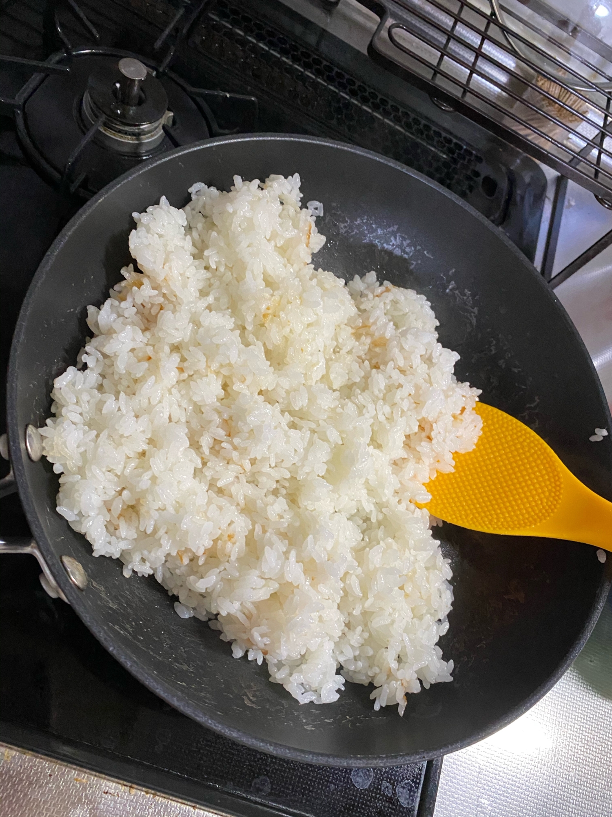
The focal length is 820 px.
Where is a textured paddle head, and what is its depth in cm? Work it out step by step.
Location: (499, 479)
Opposite edges: (434, 515), (551, 450)
Apparent size = √((551 − 434)² + (515 − 450)²) = 134 px
True size ≈ 6.3 cm
Depth = focal length × true size / apparent size = 820 × 6.3 / 134 = 38.6 cm
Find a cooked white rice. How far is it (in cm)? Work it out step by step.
Location: (269, 444)
Opposite edges: (159, 203), (400, 710)
Apparent size = √((400 − 159)² + (710 − 203)²) = 561 px
True size ≈ 23.7 cm
Depth = focal length × true size / apparent size = 820 × 23.7 / 561 = 34.6 cm
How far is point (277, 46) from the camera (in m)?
0.44
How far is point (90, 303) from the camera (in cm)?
34.3
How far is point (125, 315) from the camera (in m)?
0.34
